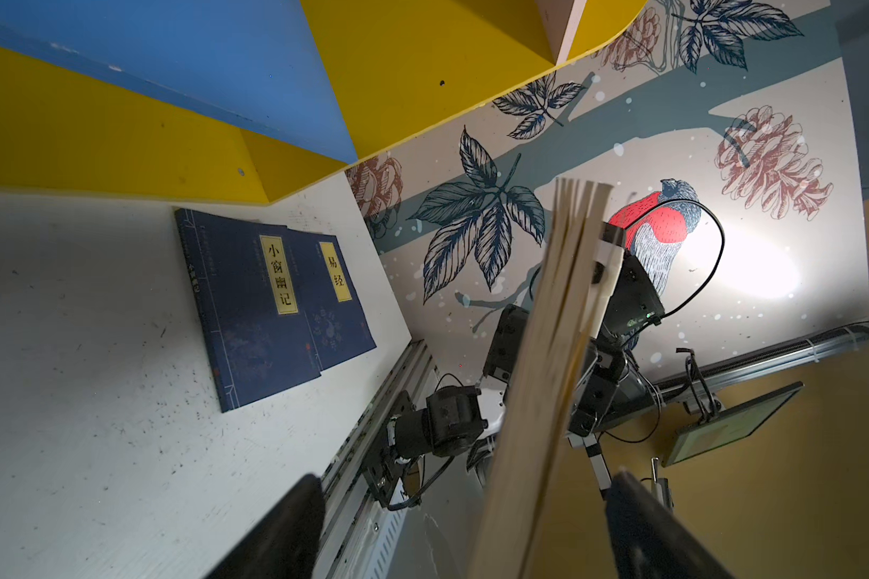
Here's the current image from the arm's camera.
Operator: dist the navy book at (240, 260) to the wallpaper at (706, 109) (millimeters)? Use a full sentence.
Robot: The wallpaper at (706, 109) lies at a distance from the navy book at (240, 260) of about 814mm.
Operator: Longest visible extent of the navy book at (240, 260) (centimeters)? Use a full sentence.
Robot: The true length of the navy book at (240, 260), not its pixel size, is 18.1cm.
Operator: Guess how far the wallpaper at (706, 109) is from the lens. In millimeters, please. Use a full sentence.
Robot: The camera is separated from the wallpaper at (706, 109) by 686mm.
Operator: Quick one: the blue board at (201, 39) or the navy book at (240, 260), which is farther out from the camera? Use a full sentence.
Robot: Of the navy book at (240, 260) and the blue board at (201, 39), the one sitting further away is the navy book.
